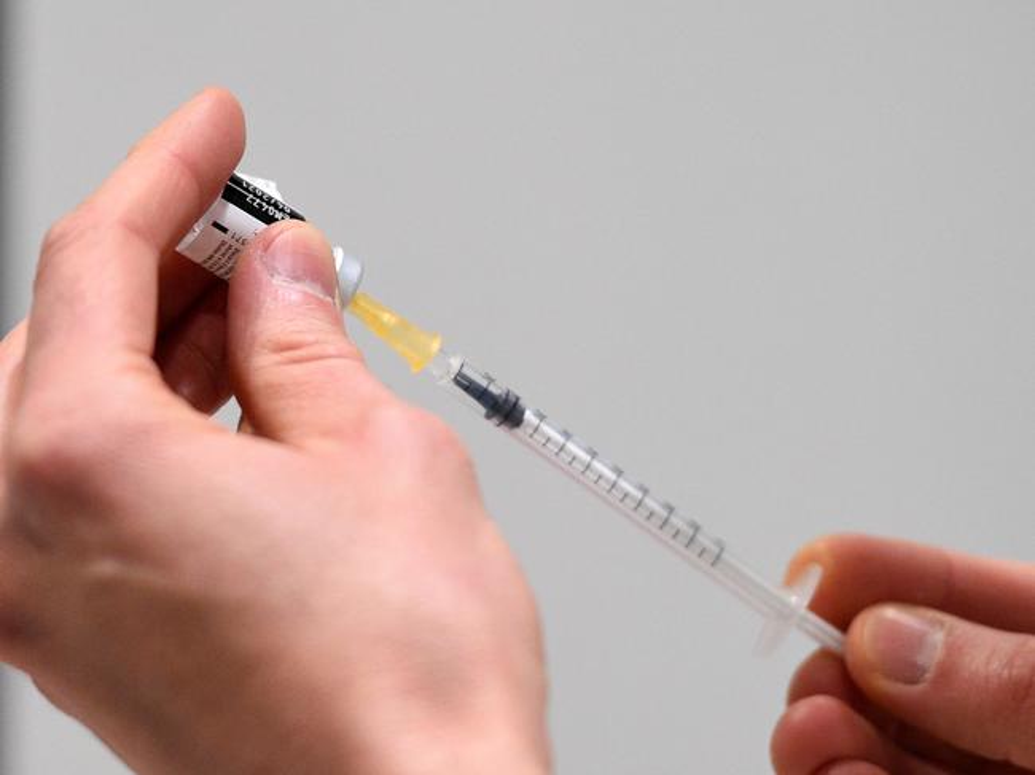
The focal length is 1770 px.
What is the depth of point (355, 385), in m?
0.26
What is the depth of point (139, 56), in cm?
37.1
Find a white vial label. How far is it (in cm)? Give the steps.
Location: (234, 223)
Edge pixels: (191, 260), (276, 186)
Size in the image = sqrt((276 - 191)^2 + (260 - 186)^2) = 113 px
Actual size: about 1.8 cm
Depth = focal length * actual size / size in the image = 1770 * 1.8 / 113 = 28.2 cm
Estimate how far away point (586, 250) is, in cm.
38.4
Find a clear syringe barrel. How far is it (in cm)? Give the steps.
Location: (632, 498)
Edge pixels: (435, 358), (843, 648)
Size in the image = sqrt((843 - 435)^2 + (648 - 358)^2) = 501 px
Actual size: about 9.1 cm
Depth = focal length * actual size / size in the image = 1770 * 9.1 / 501 = 32.1 cm
